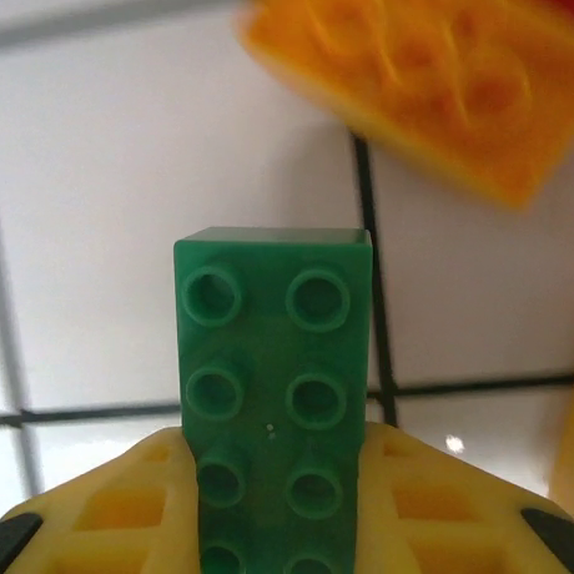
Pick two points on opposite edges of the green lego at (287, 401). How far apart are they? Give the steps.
Physical size: about 2.9 cm
Edge pixels: (182, 401), (364, 401)
Size in pixels = 364 - 182 = 182 px
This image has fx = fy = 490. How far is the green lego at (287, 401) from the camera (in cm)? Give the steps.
Distance = focal length * physical size / size in pixels = 490 * 2.9 / 182 = 7.8 cm
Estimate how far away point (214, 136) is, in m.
0.120
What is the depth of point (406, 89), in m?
0.092
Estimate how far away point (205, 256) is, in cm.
7.5
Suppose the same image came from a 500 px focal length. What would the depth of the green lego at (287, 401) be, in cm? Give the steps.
Distance = focal length * physical size / size in pixels = 500 * 2.9 / 182 = 8.0 cm
